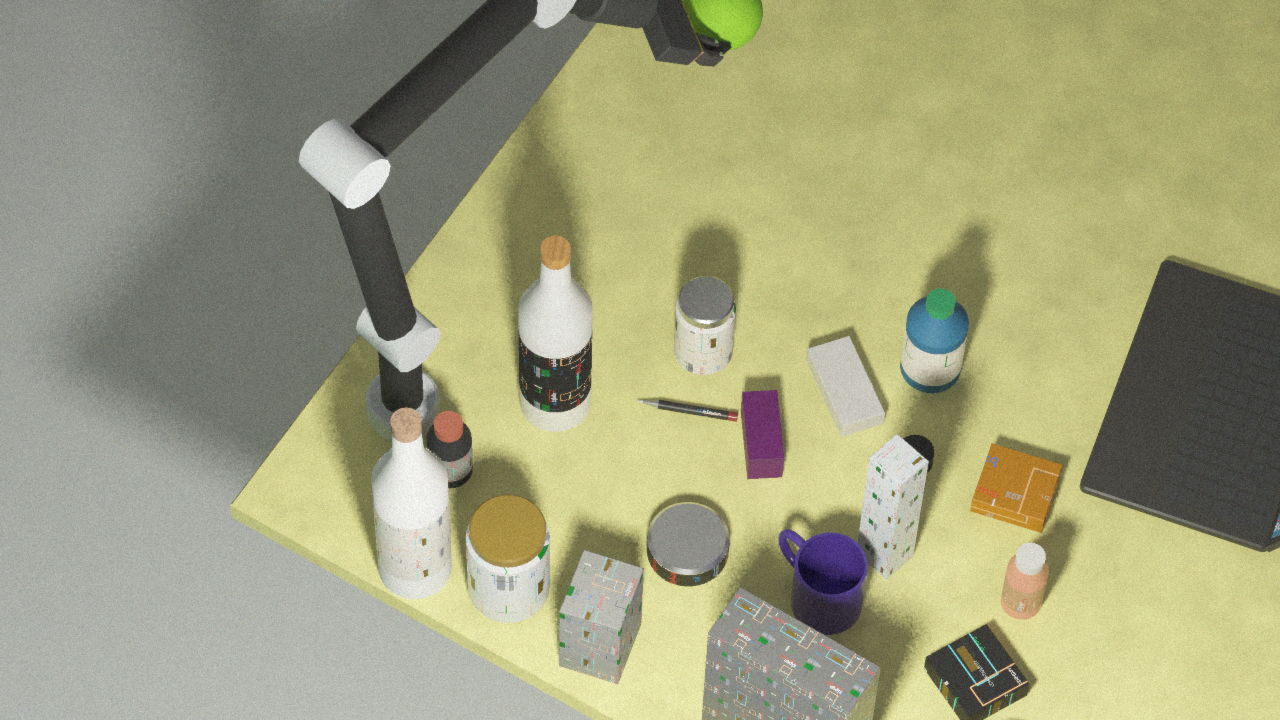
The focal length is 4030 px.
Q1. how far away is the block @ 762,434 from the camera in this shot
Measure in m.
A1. 4.21 m from the camera.

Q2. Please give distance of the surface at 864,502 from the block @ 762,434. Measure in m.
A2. Best guess: 0.17 m.

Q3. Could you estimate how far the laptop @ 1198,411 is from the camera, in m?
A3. The depth is 4.27 m.

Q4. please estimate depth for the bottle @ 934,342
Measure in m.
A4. Looks like 4.20 m.

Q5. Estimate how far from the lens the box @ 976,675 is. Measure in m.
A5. Close to 4.08 m.

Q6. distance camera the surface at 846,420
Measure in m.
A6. Depth: 4.24 m.

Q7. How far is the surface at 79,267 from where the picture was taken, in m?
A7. Approximately 5.14 m.

